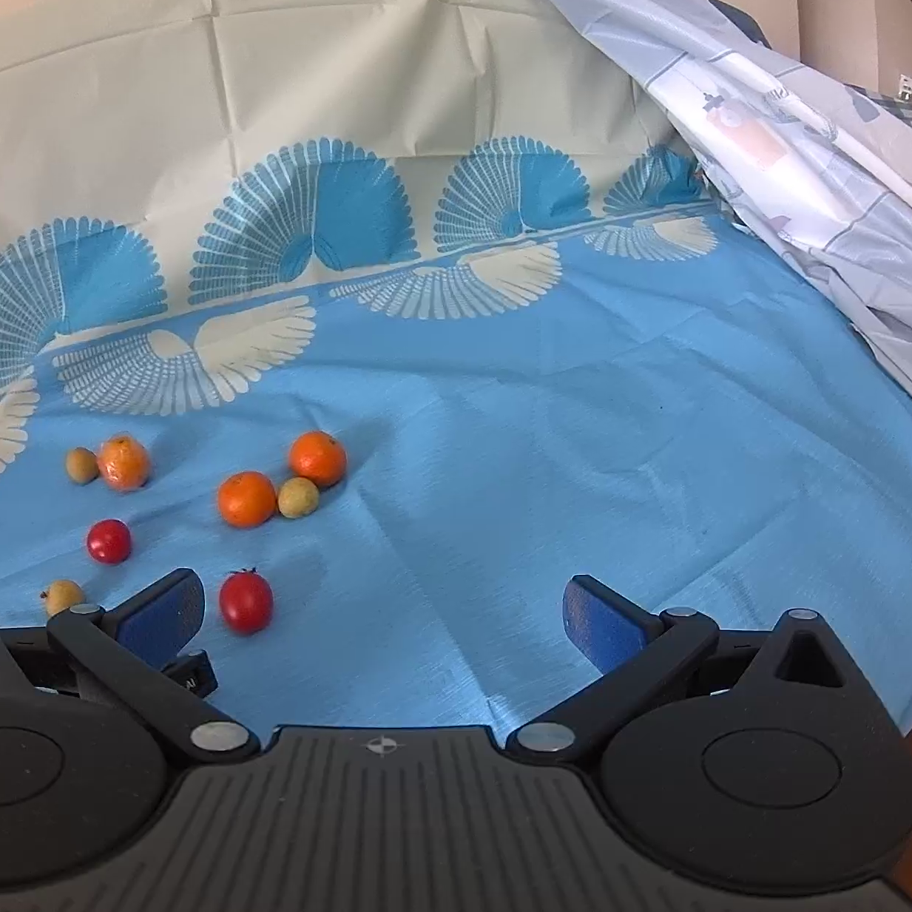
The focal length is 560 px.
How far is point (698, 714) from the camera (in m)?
0.06
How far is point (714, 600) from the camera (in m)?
0.25
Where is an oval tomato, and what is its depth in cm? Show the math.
Location: (245, 599)
Endpoints: (234, 572), (258, 632)
Apparent span = √((258 - 234)² + (632 - 572)²) = 65 px
Physical span ≈ 3.4 cm
Distance = focal length × physical span / apparent span = 560 × 3.4 / 65 = 29.3 cm
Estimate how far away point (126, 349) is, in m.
0.50
